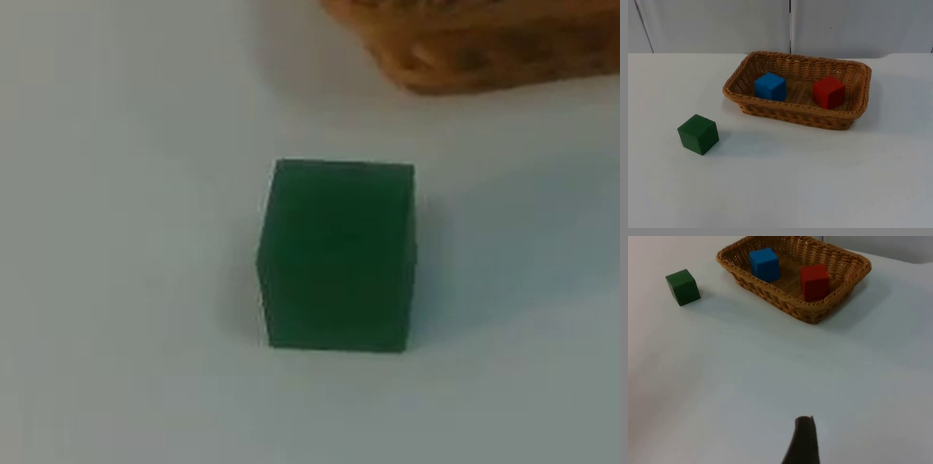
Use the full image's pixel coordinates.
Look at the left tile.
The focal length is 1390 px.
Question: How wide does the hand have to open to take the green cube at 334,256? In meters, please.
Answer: 0.055 m.

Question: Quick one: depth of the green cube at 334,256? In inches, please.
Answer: 18.4 in.

